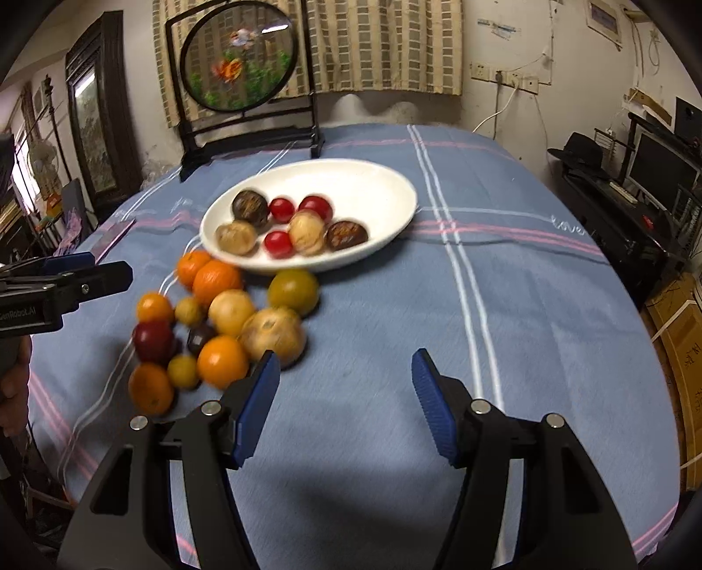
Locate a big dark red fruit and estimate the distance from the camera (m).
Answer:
(152, 340), 0.166 m

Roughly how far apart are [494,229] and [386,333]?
0.19 m

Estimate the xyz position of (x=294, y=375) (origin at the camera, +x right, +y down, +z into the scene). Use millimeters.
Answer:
(-36, 61, 176)

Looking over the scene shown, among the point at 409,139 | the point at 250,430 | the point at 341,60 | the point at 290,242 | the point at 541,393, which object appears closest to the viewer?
the point at 250,430

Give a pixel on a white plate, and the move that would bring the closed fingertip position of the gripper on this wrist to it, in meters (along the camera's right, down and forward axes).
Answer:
(377,184), offset (0.040, -0.173, 0.214)

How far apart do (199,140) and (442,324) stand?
1548 mm

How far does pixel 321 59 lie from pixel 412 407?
45.63 inches

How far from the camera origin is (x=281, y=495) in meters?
0.12

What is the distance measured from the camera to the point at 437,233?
276mm

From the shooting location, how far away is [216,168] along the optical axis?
52.5 cm

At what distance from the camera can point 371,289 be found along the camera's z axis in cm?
22.8

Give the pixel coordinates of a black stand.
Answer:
(246, 57)

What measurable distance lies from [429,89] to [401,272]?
3.250 ft

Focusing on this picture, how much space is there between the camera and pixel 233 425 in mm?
68

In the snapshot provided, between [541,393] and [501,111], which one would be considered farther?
[501,111]

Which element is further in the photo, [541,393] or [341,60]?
[341,60]

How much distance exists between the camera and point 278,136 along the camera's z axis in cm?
54.0

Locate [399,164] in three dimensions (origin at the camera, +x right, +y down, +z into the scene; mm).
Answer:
(88, -207, 419)

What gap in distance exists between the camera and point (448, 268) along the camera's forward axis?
0.775 ft

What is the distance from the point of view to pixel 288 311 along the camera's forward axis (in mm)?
189
